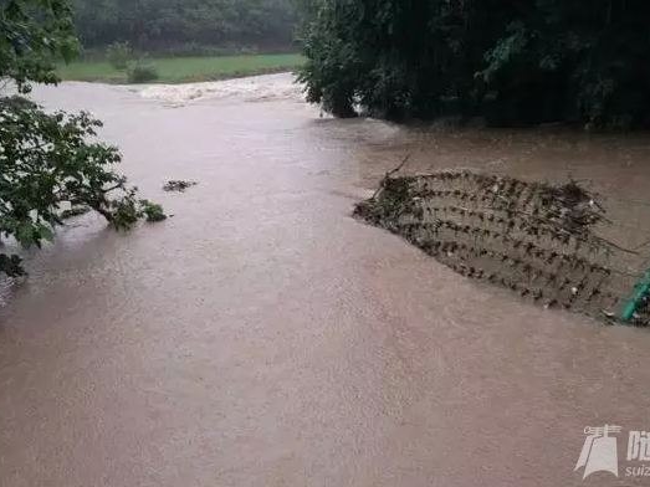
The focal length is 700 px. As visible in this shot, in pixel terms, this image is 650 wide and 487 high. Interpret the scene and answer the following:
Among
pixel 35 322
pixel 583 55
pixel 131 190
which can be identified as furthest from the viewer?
pixel 583 55

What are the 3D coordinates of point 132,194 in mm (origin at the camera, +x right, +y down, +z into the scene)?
(-1983, -506, 7288)

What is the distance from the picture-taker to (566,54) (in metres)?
10.3

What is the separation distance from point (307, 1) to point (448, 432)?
13.3 m

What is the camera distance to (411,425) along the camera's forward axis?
11.6 feet

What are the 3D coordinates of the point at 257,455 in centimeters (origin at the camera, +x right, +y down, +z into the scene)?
(-32, 102, 338)

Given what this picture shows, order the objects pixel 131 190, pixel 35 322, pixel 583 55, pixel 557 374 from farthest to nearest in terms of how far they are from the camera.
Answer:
pixel 583 55
pixel 131 190
pixel 35 322
pixel 557 374

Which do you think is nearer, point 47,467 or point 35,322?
point 47,467

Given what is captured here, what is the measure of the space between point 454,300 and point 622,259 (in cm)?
142

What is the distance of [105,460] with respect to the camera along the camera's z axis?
3393 mm

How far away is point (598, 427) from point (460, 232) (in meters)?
2.84

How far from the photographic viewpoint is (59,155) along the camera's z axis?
6364mm

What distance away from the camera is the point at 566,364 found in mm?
4038

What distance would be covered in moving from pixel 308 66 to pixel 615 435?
39.5 ft

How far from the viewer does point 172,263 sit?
606cm

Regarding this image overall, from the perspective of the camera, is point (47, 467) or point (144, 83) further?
point (144, 83)

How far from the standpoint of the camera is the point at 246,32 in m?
37.5

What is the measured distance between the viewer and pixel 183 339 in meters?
4.64

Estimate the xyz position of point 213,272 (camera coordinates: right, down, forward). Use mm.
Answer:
(-920, 240, 5809)

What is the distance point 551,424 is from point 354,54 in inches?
409

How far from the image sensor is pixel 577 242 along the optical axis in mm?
5094

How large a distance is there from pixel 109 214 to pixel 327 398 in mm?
4129

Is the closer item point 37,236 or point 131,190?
point 37,236
